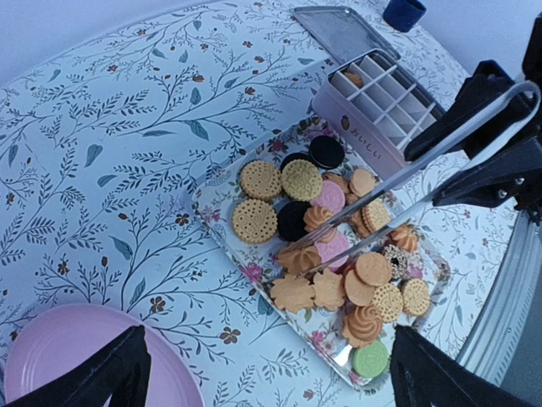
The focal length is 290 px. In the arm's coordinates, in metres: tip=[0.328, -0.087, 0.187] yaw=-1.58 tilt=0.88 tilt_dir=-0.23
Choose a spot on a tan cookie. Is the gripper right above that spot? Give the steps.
Tan cookie: pixel (255, 216)
Spot straight below the gripper: (220, 326)
Offset right in the picture: about 0.030 m
Offset up in the picture: about 0.111 m
Picture right, in the arm's axes = (cos(yaw), sin(yaw)) = (cos(-1.58), sin(-1.58)) = (-0.009, -1.000)
Picture up, in the arm's axes = (-sin(yaw), cos(yaw)) = (1.000, -0.009)
Move = offset right * picture right + offset up * picture up = 0.030 * (-0.009, -1.000) + 0.111 * (1.000, -0.009) = (0.111, -0.031) m
Target = tip + move = (0.328, -0.087) + (0.111, -0.031) = (0.439, -0.118) m
Length of the move = sqrt(0.111^2 + (-0.031)^2) = 0.115 m
Lined up (within 0.02 m)? 0.115 >= 0.02, so no
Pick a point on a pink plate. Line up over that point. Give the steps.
Pink plate: pixel (57, 341)
Spot straight below the gripper: (220, 326)
Offset right in the picture: about -0.159 m
Offset up in the picture: about -0.033 m
Picture right, in the arm's axes = (cos(yaw), sin(yaw)) = (cos(-1.58), sin(-1.58)) = (-0.009, -1.000)
Picture up, in the arm's axes = (-sin(yaw), cos(yaw)) = (1.000, -0.009)
Move = offset right * picture right + offset up * picture up = -0.159 * (-0.009, -1.000) + (-0.033) * (1.000, -0.009) = (-0.032, 0.159) m
Target = tip + move = (0.328, -0.087) + (-0.032, 0.159) = (0.296, 0.072) m
Length of the move = sqrt((-0.032)^2 + 0.159^2) = 0.162 m
Lined up to begin with (within 0.02 m)? 0.162 >= 0.02, so no
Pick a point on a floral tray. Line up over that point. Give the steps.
Floral tray: pixel (218, 192)
Spot straight below the gripper: (220, 326)
Offset right in the picture: about -0.008 m
Offset up in the picture: about 0.138 m
Picture right, in the arm's axes = (cos(yaw), sin(yaw)) = (cos(-1.58), sin(-1.58)) = (-0.009, -1.000)
Picture up, in the arm's axes = (-sin(yaw), cos(yaw)) = (1.000, -0.009)
Move = offset right * picture right + offset up * picture up = -0.008 * (-0.009, -1.000) + 0.138 * (1.000, -0.009) = (0.138, 0.007) m
Target = tip + move = (0.328, -0.087) + (0.138, 0.007) = (0.466, -0.080) m
Length of the move = sqrt(0.138^2 + 0.007^2) = 0.138 m
Lined up to begin with (within 0.02 m)? 0.138 >= 0.02, so no
